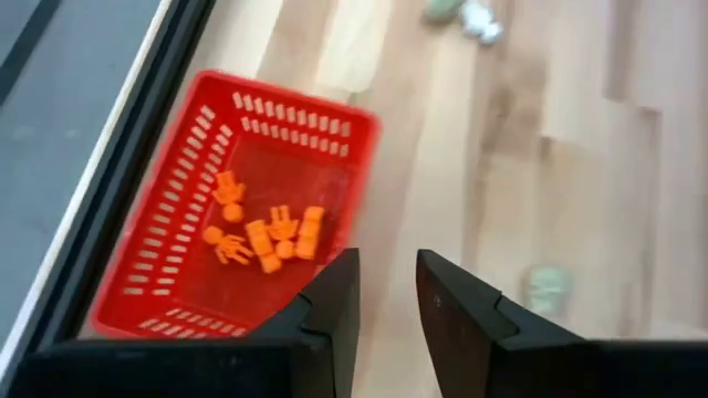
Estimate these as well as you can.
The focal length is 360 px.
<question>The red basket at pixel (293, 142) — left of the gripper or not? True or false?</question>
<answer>True.</answer>
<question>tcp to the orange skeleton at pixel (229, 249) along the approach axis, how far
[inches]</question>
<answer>4.2 inches.</answer>
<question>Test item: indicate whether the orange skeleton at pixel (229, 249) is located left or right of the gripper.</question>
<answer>Left.</answer>
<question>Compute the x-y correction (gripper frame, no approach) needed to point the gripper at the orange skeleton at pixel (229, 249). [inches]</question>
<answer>Left: 3.6 inches, down: 2.0 inches.</answer>
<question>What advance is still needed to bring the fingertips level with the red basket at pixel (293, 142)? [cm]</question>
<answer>15.2 centimetres.</answer>
